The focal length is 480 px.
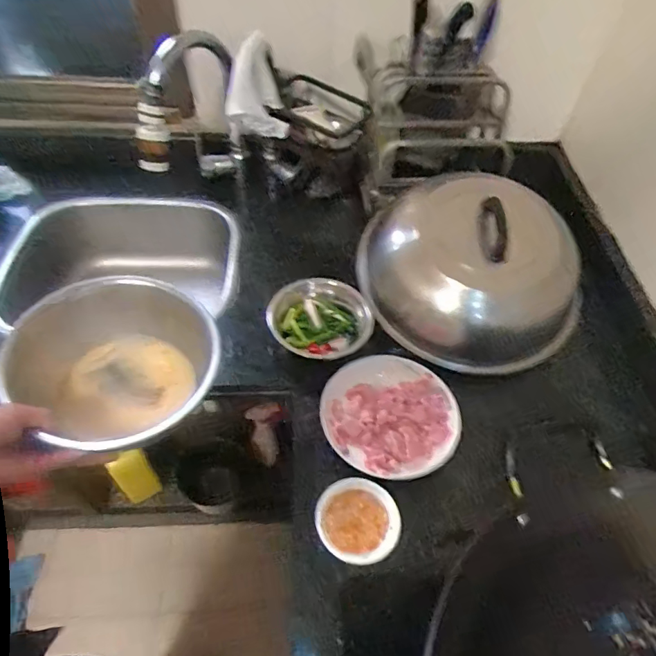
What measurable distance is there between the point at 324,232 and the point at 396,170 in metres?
0.233

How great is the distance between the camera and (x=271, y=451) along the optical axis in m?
1.341

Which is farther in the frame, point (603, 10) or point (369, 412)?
point (603, 10)

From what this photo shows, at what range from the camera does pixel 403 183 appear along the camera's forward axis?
3.165 feet

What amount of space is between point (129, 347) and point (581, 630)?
1.998ft

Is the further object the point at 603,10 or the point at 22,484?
the point at 22,484

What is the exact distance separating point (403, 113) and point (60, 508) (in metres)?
1.261

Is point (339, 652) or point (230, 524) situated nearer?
point (339, 652)

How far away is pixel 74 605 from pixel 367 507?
41.14 inches

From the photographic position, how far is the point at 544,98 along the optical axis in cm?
101.4

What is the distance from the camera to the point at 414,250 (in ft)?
2.656

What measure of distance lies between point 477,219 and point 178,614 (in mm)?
1214

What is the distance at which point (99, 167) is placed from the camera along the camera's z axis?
41.14 inches

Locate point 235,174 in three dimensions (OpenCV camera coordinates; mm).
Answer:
(-191, -319, 1019)

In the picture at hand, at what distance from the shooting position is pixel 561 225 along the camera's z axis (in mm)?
744

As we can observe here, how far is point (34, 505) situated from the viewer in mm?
1235

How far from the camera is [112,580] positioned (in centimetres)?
127.5

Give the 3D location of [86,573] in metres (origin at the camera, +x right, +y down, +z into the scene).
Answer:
(-0.637, 0.649, 1.269)

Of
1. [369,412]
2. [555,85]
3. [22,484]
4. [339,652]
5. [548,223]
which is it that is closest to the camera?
[339,652]

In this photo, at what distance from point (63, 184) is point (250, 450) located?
2.589ft

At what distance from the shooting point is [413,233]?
0.794 metres

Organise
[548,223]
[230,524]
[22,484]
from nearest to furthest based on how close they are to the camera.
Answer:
1. [548,223]
2. [22,484]
3. [230,524]

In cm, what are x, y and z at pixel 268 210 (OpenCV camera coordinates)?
(-12.9, -25.9, 107.6)
